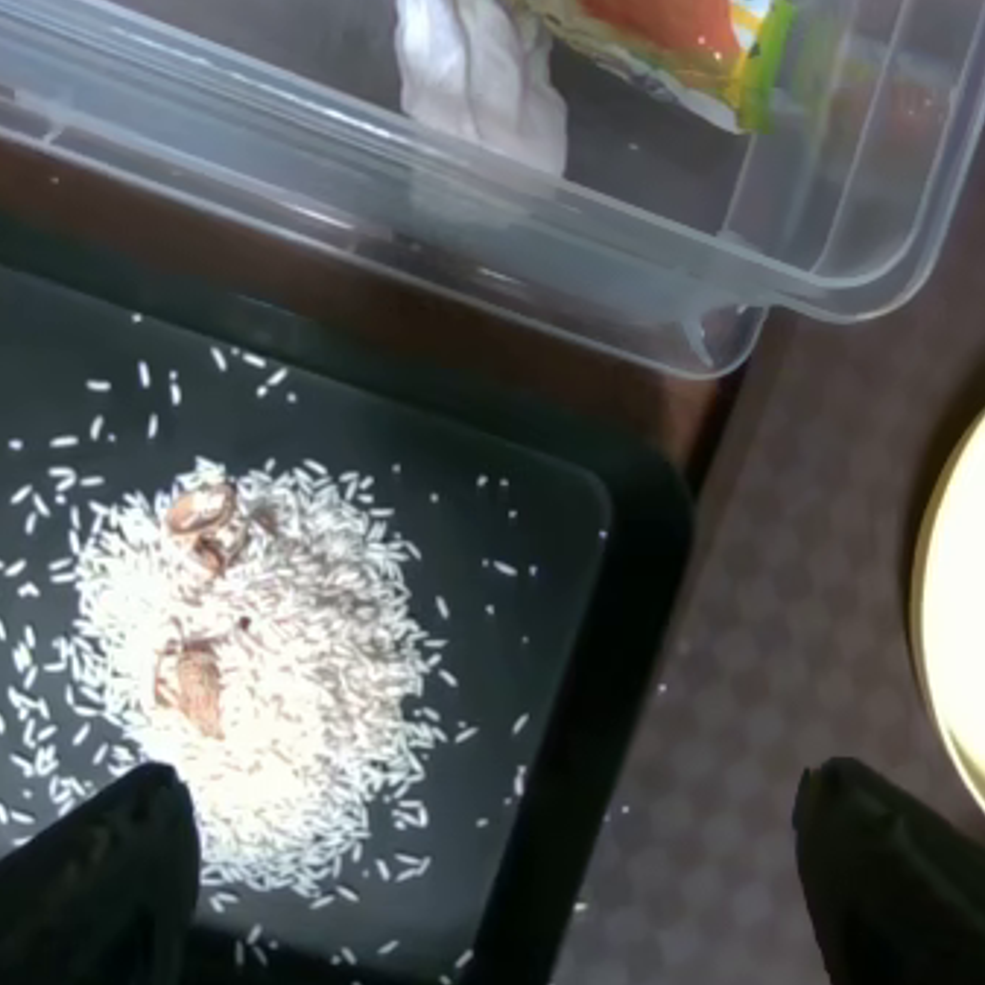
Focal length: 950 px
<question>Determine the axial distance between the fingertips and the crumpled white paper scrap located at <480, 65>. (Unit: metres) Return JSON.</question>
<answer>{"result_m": 0.191}</answer>
